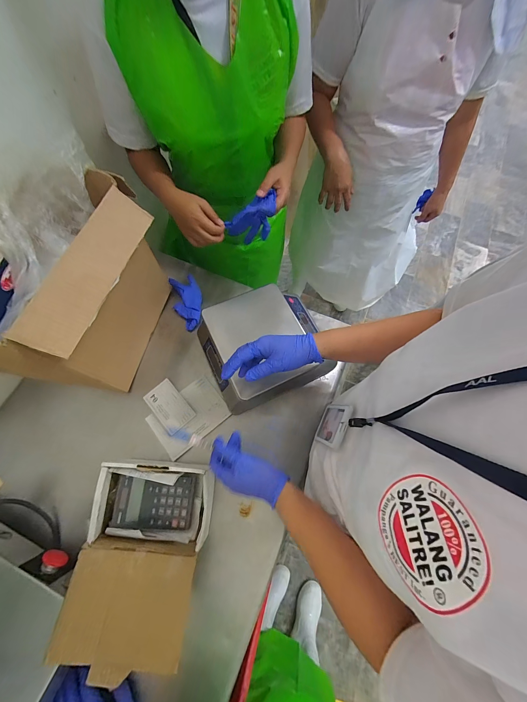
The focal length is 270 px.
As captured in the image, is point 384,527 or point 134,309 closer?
point 384,527

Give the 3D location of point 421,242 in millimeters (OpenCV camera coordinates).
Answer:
(966, -666, 1646)

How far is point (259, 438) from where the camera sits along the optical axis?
2.001ft

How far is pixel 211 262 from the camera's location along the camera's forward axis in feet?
3.019

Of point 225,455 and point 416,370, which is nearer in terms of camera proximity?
point 416,370

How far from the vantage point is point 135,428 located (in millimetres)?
629

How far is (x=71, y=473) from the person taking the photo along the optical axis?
0.592 meters

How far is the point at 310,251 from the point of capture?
104.6 centimetres

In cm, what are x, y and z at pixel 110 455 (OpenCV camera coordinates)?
(-34.7, 23.9, 61.0)

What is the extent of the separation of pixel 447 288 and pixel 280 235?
4.343 ft

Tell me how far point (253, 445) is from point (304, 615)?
99.3cm

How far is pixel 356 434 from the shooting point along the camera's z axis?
331 mm

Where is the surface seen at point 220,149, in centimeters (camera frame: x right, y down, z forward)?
(-8.8, -41.3, 55.0)

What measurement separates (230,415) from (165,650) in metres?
0.371

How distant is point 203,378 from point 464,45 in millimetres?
863

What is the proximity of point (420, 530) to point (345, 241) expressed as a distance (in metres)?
0.960

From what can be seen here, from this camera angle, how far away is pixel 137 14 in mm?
419

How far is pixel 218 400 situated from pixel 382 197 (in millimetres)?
757

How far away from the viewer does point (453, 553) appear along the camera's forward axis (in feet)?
0.599

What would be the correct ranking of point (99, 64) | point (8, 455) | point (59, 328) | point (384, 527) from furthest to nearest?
1. point (8, 455)
2. point (99, 64)
3. point (59, 328)
4. point (384, 527)

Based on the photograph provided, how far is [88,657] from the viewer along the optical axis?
0.393 meters

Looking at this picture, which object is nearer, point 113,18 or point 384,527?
point 384,527

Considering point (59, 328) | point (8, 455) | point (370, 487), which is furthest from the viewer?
point (8, 455)
